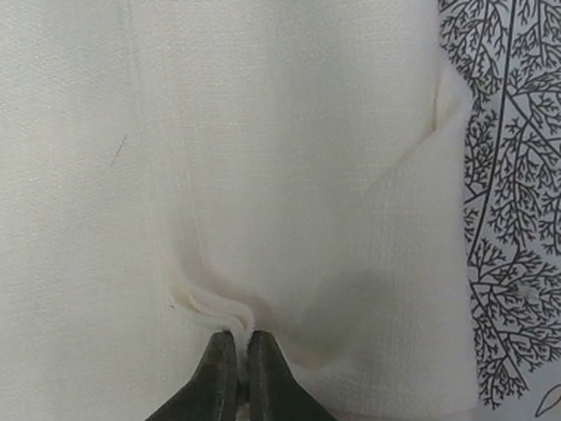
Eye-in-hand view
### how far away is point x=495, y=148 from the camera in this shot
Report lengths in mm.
Point x=495, y=148 is at a depth of 138 mm.

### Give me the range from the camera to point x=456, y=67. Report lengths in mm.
From the viewpoint of this photo, point x=456, y=67 is 140 mm away.

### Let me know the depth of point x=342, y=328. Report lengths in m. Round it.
From where the picture was taken, point x=342, y=328 is about 0.15 m away.

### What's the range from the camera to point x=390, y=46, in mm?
Seen from the camera, point x=390, y=46 lies at a depth of 143 mm.

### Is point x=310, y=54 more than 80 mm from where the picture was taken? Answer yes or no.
Yes

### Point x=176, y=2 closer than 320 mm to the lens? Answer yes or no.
Yes

